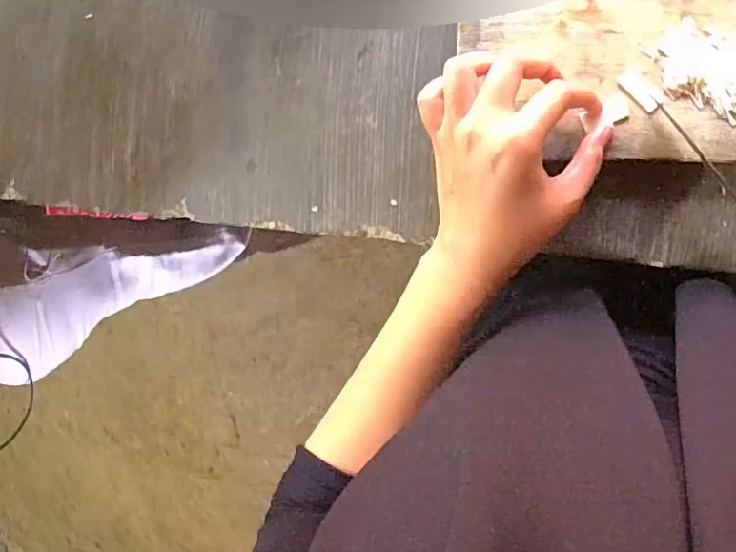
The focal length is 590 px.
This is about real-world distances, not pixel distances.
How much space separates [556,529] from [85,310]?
1002 mm

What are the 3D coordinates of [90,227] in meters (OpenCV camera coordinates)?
(-0.512, -0.076, 0.978)

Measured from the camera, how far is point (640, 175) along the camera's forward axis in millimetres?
338

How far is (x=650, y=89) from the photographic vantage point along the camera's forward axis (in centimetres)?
31.2

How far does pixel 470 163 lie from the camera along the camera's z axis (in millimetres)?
308

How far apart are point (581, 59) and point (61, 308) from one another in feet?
2.954

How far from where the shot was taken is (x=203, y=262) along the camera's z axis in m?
1.360

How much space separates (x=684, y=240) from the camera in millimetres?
335

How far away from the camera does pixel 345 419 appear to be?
0.369m

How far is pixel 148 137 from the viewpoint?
47.7 cm

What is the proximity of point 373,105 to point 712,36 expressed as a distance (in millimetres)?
228

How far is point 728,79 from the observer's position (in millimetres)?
291

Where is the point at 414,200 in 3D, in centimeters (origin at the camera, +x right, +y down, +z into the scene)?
(3.1, -5.1, 39.7)

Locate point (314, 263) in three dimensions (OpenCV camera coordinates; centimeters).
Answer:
(-14.0, -3.1, 152.4)

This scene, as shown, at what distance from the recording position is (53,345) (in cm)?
91.2
